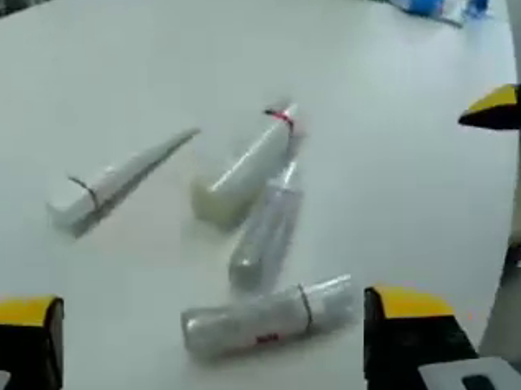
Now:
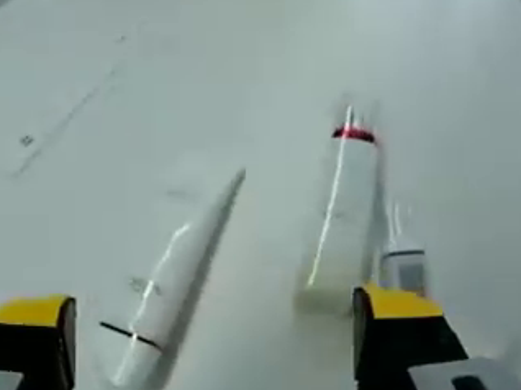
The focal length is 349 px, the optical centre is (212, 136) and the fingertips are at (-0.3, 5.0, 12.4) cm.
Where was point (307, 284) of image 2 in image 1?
[209, 189]
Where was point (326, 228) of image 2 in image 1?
[239, 164]
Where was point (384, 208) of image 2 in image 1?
[285, 165]
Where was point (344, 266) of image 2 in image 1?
[240, 187]
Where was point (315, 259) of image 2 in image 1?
[217, 172]
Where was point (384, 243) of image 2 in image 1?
[271, 179]
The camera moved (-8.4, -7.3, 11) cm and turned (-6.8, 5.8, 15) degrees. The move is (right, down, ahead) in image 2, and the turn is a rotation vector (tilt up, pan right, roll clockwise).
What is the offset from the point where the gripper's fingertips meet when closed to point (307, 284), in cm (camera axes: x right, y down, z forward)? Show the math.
Same point in image 1: (209, 189)
Lens distortion: too large to triangulate
Depth ≈ 17.5 cm
Right of the camera ≈ 5.2 cm
Down from the camera ≈ 8.2 cm
From the fingertips = (right, down, depth) - fingertips = (5.2, 8.2, 17.5) - (-0.3, 5.0, 12.4) = (5.5, 3.2, 5.1) cm
Between the fingers? no
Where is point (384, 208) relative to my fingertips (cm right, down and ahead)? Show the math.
Same point in image 1: (285, 165)
Lens distortion: too large to triangulate
Depth ≈ 21.5 cm
Right of the camera ≈ 11.8 cm
Down from the camera ≈ 5.0 cm
From the fingertips = (right, down, depth) - fingertips = (11.8, 5.0, 21.5) - (-0.3, 5.0, 12.4) = (12.1, 0.0, 9.1) cm
Between the fingers? no
